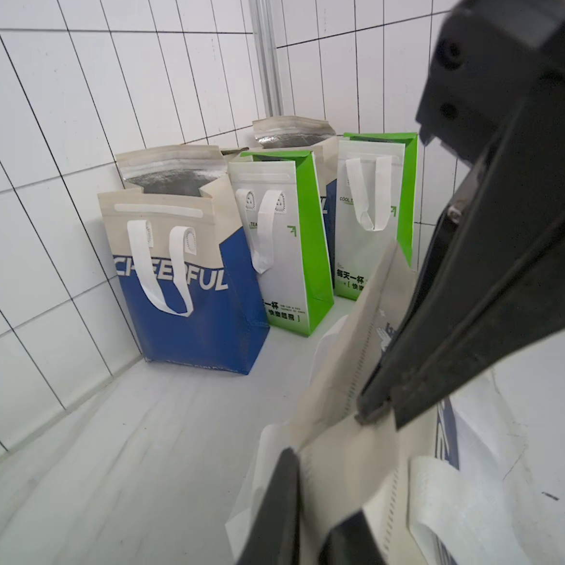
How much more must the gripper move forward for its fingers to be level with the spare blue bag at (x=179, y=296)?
Still 32.9 cm.
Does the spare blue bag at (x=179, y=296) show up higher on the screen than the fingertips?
Yes.
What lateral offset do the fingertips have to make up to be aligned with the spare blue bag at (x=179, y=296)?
16.6 cm left to line up with the spare blue bag at (x=179, y=296).
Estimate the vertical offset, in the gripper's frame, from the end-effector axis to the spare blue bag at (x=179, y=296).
For the arm to point straight at the spare blue bag at (x=179, y=296), its up/down shift in the gripper's frame is 14.0 cm down.
